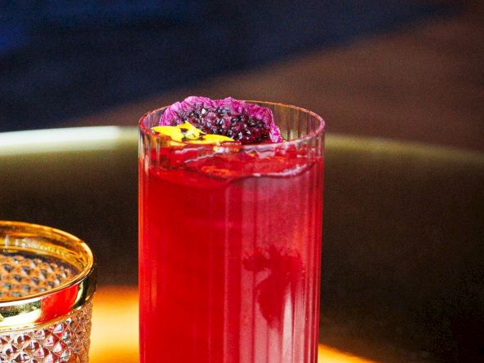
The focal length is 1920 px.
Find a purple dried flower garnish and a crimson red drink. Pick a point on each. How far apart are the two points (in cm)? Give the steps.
Purple dried flower garnish: pixel (224, 119), depth ≈ 62.1 cm
Crimson red drink: pixel (229, 330), depth ≈ 62.2 cm
Offset in the image plane ≈ 6.8 cm
Depth offset = 62.2 − 62.1 = 0.1 cm
Straight-line distance = √(offset in the image plane² + depth offset²) = √(6.8² + 0.1²) = 6.8 cm
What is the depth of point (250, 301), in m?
0.619
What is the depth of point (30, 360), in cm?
66.8
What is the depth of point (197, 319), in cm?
62.4
